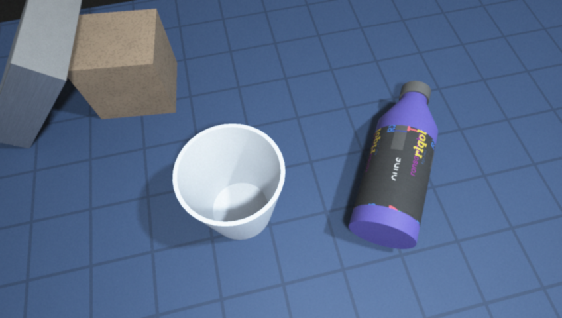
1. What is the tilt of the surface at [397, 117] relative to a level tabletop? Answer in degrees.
approx. 30°
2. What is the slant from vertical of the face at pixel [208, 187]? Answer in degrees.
approx. 8°
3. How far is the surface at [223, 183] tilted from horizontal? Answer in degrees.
approx. 82°
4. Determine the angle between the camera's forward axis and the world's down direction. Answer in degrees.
approx. 26°
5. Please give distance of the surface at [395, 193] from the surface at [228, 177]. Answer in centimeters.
approx. 15.5 cm
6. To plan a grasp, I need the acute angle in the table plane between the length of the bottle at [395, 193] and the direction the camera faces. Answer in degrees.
approx. 20°
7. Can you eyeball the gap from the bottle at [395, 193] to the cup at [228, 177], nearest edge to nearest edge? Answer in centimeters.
approx. 6.7 cm
